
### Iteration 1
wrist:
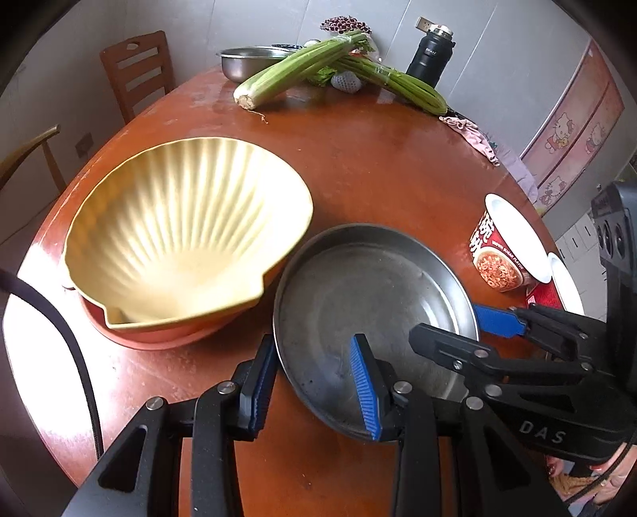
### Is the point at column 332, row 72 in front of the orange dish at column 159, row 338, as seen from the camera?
No

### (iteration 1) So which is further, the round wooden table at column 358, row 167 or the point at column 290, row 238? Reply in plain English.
The round wooden table at column 358, row 167 is the farther one.

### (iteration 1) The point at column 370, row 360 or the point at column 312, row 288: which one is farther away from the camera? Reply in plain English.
Probably the point at column 312, row 288.


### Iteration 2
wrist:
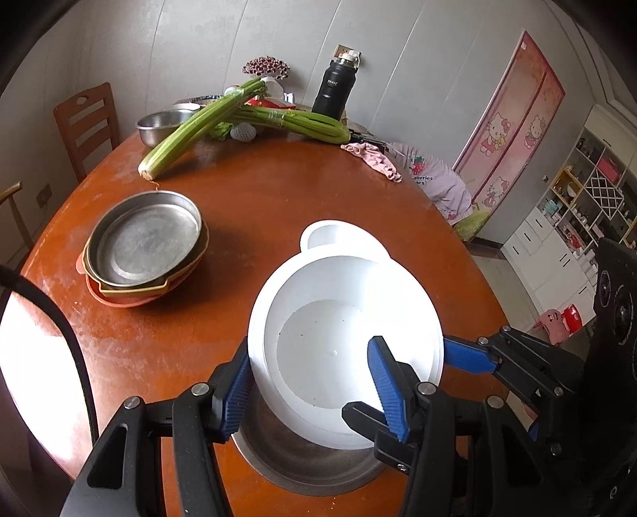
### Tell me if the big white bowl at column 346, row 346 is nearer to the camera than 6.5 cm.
No

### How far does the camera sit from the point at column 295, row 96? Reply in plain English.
Approximately 93.8 cm.

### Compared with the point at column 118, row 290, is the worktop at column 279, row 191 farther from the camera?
Yes

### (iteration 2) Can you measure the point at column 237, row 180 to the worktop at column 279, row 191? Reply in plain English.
I get 7.9 cm.

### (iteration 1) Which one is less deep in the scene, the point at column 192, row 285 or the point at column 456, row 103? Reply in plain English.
The point at column 192, row 285 is nearer the lens.

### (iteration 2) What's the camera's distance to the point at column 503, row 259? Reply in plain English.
Roughly 243.7 cm from the viewpoint.

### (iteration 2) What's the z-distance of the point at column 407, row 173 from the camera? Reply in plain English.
Estimated at 68.8 cm.

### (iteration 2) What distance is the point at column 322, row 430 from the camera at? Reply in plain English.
It's roughly 9.7 cm from the lens.

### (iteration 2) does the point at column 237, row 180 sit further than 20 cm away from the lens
Yes

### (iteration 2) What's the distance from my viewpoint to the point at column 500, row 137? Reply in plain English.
It's roughly 120.4 cm from the lens.

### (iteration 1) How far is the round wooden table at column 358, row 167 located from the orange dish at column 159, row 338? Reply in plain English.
Roughly 24.0 cm in a straight line.

